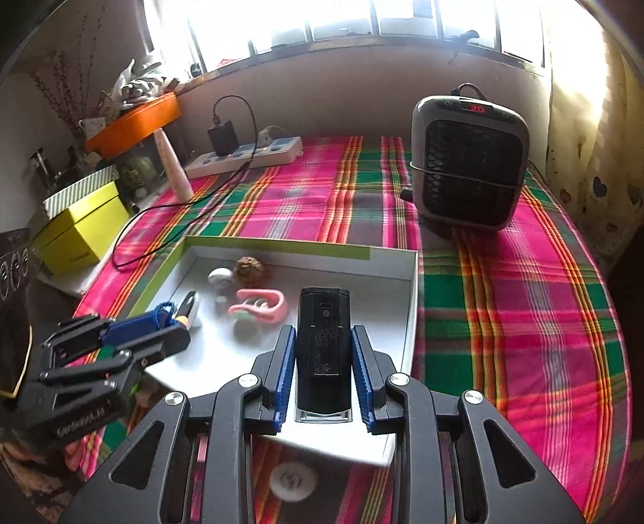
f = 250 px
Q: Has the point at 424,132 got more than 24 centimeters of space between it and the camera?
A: No
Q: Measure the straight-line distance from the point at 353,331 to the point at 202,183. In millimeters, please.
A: Approx. 454 millimeters
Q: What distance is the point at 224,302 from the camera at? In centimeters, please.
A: Approx. 22.0 centimeters
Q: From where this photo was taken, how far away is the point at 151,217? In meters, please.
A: Approx. 0.385 meters
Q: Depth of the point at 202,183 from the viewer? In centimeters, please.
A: Approx. 43.3 centimeters
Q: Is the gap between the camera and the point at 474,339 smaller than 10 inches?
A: Yes
